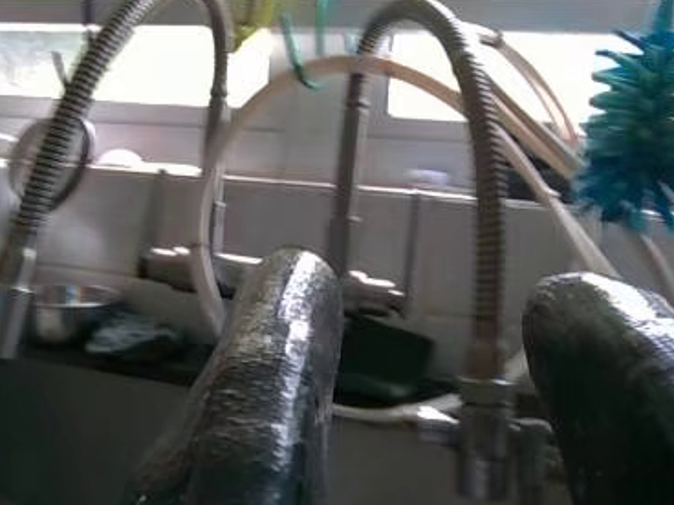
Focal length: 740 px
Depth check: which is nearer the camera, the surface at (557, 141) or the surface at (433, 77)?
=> surface at (557, 141)
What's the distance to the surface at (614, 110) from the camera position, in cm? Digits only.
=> 32.1
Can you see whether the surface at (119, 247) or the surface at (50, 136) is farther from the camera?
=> surface at (119, 247)
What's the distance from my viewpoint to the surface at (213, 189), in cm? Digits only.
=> 49.1
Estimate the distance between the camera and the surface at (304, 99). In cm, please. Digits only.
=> 51.8
